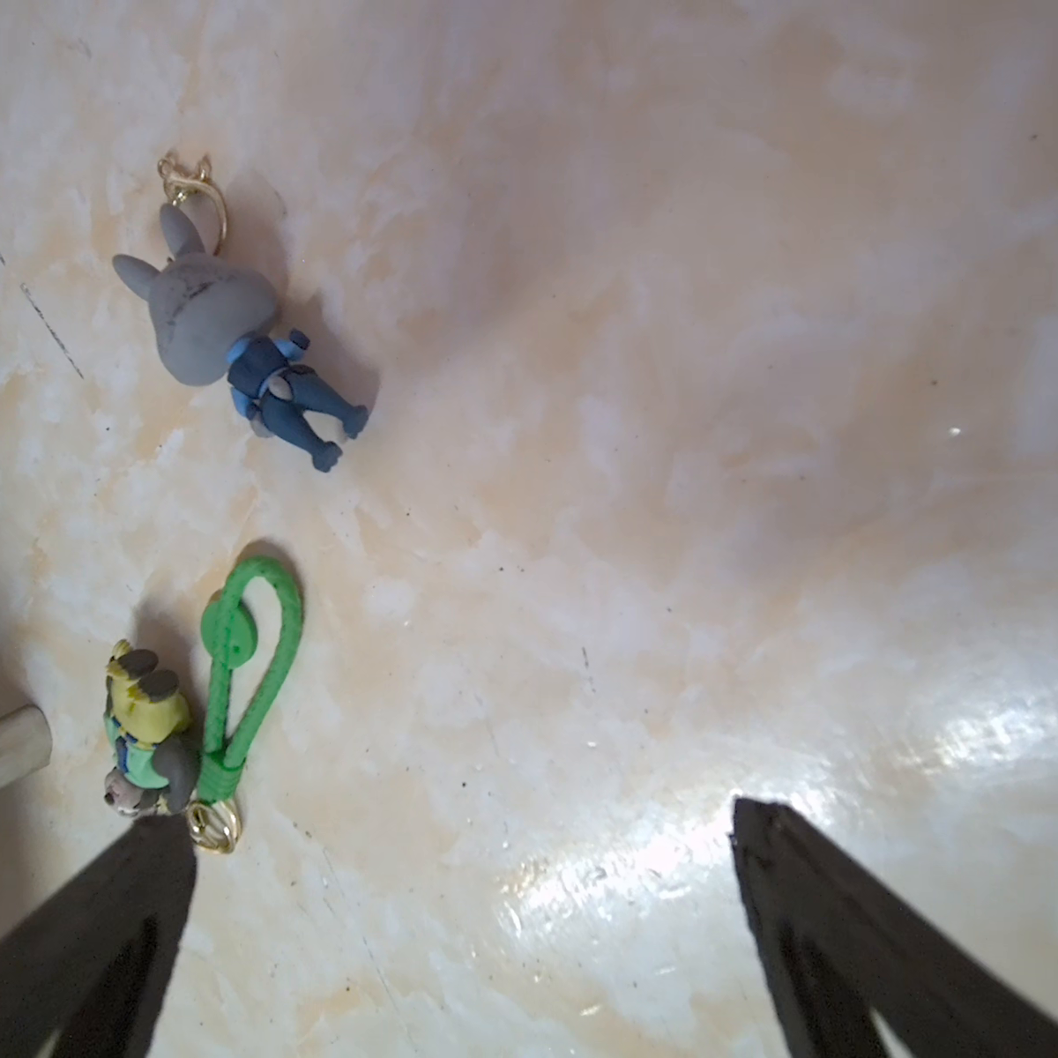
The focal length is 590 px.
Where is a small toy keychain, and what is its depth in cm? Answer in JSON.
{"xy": [209, 299], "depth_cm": 15.0}
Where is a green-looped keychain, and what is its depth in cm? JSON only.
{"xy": [227, 622], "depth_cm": 19.8}
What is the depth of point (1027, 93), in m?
0.103
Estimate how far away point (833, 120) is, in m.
0.114
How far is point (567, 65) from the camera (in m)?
0.132
